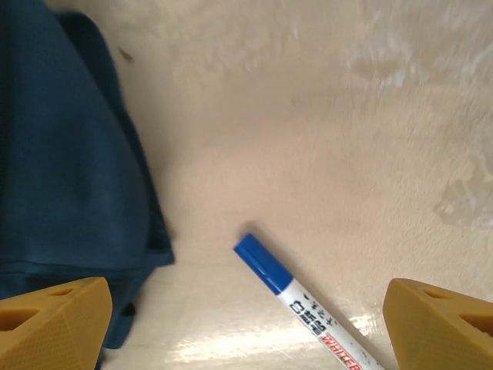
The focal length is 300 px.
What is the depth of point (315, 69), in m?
0.156
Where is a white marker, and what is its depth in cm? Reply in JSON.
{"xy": [303, 301], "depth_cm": 15.2}
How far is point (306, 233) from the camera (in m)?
0.162
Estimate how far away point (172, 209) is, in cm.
18.1
